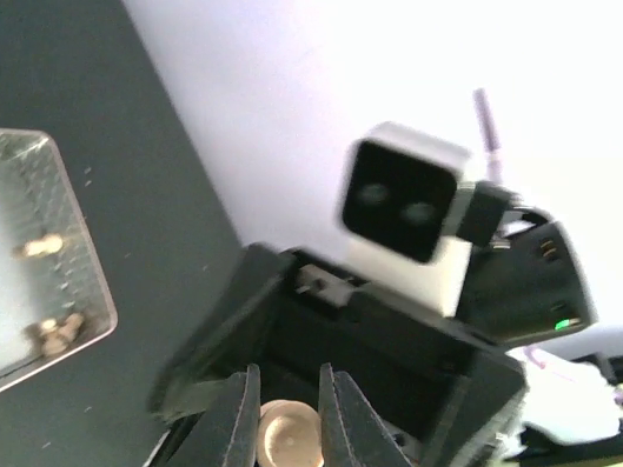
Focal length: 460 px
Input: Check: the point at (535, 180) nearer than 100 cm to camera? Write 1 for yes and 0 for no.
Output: 1
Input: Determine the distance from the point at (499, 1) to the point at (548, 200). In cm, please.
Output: 25.9 cm.
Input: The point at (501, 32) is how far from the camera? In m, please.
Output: 0.564 m.
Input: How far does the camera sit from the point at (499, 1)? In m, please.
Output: 0.552 m.
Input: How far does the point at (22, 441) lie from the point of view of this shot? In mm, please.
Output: 321 mm.
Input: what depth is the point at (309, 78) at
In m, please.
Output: 0.637 m.
